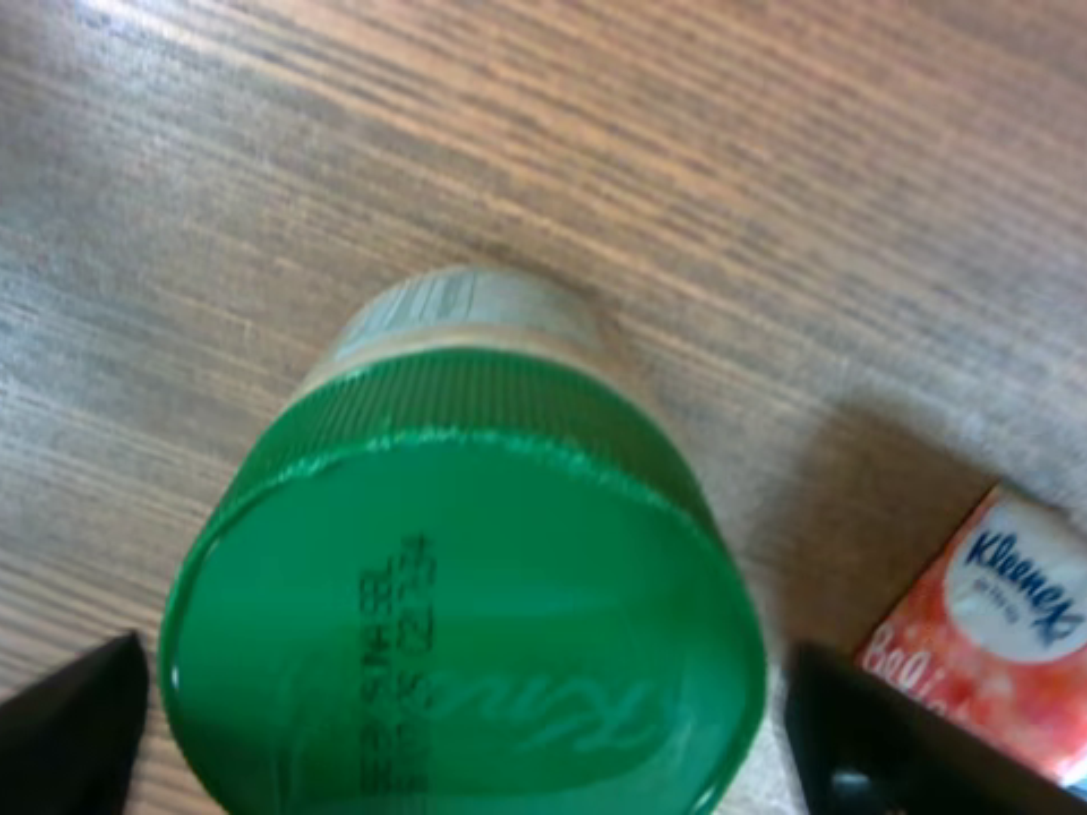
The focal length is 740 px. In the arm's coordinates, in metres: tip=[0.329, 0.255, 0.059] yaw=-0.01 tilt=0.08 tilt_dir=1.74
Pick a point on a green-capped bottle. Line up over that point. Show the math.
Green-capped bottle: pixel (463, 592)
Spot straight below the gripper: (464, 675)
Error right in the image ~ 0.000 m
Error up in the image ~ 0.021 m
Image right, in the arm's axes = (cos(yaw), sin(yaw)) = (cos(-0.01), sin(-0.01)) = (1.000, -0.010)
Image up, in the arm's axes = (-sin(yaw), cos(yaw)) = (0.010, 1.000)
Move = error right * image right + error up * image up = 0.000 * (1.000, -0.010) + 0.021 * (0.010, 1.000) = (0.000, 0.021) m
New position = tip + move = (0.329, 0.255) + (0.000, 0.021) = (0.329, 0.276) m
Distance to move = sqrt(0.000**2 + 0.021**2) = 0.021 m
Lined up before moving (within 0.02 m)? 0.021 >= 0.02, so no
